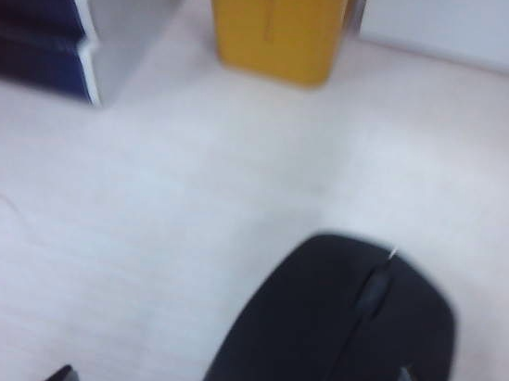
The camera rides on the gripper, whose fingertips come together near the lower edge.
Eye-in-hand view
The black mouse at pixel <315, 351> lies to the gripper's right.
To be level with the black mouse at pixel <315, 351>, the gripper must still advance 1.5 cm.
